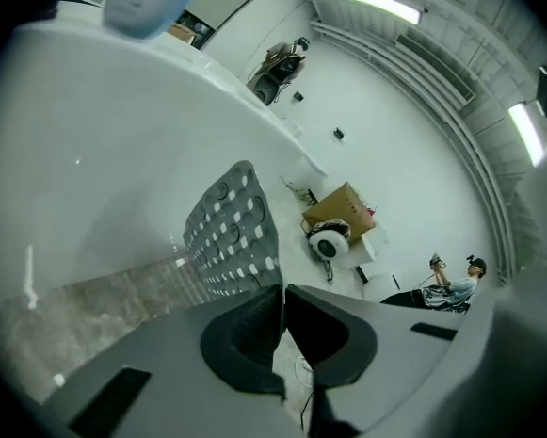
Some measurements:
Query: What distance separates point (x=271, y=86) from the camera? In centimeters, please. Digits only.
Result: 141.8
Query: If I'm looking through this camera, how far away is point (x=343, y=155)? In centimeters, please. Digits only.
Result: 200.7
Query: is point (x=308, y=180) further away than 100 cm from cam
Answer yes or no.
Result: yes
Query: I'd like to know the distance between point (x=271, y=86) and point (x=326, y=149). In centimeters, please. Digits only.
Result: 126.3
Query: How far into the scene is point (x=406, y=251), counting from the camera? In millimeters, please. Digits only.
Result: 1687
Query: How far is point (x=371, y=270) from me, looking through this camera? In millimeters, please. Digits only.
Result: 2000
